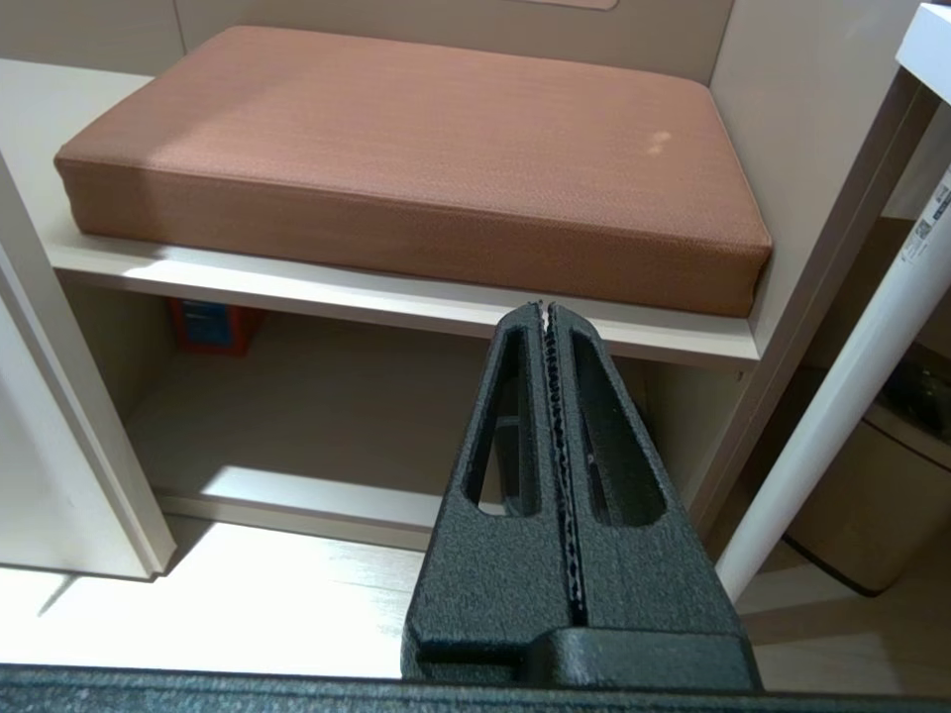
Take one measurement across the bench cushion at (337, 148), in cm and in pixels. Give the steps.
True span ~ 66.4 cm
Edges: (99, 118), (754, 202)
Span in the image = sqrt((754 - 99)**2 + (202 - 118)**2) = 660 px
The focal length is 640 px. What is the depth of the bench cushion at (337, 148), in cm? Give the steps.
Depth = focal length * true span / span in the image = 640 * 66.4 / 660 = 64.4 cm
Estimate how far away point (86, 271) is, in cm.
62.1
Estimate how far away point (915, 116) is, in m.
0.438
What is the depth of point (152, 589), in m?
0.819
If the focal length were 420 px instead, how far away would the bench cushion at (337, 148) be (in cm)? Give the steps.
Depth = focal length * true span / span in the image = 420 * 66.4 / 660 = 42.3 cm
